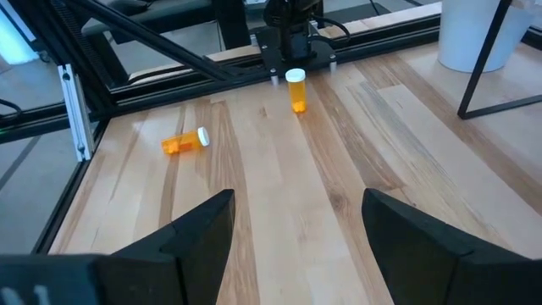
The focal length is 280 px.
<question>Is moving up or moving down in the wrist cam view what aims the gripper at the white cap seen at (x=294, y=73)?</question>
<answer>Up.</answer>
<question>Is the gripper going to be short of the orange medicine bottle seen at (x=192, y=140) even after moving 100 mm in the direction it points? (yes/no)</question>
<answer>Yes.</answer>
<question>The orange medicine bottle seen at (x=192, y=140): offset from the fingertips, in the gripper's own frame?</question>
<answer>129 mm left / 64 mm down / 278 mm forward.</answer>
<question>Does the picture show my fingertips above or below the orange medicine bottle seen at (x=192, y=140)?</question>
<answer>Below.</answer>
